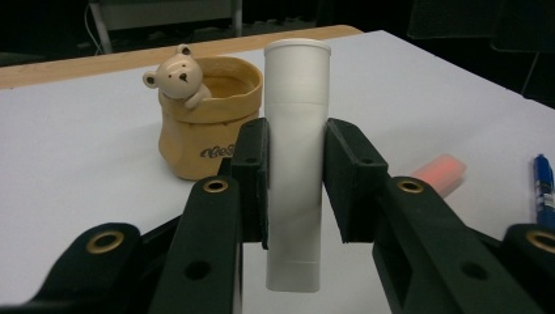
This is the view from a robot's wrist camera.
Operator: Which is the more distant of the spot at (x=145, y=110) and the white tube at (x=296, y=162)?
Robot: It would be the spot at (x=145, y=110).
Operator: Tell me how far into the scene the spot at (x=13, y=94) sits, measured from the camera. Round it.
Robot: Approximately 30 centimetres.
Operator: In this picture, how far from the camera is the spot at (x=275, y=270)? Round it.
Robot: The spot at (x=275, y=270) sits about 9 centimetres away.
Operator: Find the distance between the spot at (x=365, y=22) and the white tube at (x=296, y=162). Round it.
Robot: I get 128 centimetres.
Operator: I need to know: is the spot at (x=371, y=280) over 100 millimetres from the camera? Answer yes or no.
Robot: Yes.
